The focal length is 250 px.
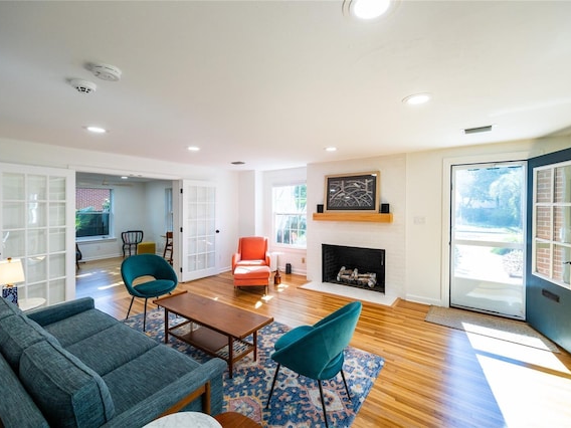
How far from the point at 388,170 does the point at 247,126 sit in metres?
2.56

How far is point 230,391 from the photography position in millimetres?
2037

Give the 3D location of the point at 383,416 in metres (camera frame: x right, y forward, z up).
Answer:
(0.70, 1.77, -1.44)

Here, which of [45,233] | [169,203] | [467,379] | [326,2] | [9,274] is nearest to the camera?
[326,2]

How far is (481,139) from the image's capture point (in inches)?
120

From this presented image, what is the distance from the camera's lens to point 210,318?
8.05ft

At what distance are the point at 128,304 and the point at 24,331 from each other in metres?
2.55

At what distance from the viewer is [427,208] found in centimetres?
376

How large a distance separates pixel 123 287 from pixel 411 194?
530 centimetres

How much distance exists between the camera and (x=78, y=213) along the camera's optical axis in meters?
7.17

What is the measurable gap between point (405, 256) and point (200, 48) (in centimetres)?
385

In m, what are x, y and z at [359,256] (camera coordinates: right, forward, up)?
(1.37, 4.63, -0.79)

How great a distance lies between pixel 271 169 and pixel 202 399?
4727mm

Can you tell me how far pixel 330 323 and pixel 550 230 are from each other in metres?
3.04

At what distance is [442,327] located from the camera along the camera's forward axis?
3049mm

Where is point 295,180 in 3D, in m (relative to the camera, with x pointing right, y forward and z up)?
(0.21, 5.53, 0.74)

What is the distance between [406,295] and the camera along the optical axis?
13.0ft

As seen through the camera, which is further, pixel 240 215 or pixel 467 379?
pixel 240 215

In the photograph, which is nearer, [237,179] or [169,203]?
[237,179]

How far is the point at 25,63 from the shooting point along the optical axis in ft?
4.88

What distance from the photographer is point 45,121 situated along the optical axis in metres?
2.48

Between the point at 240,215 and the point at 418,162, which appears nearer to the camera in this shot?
the point at 418,162

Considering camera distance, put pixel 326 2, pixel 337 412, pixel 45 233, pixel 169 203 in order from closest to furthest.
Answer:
1. pixel 326 2
2. pixel 337 412
3. pixel 45 233
4. pixel 169 203
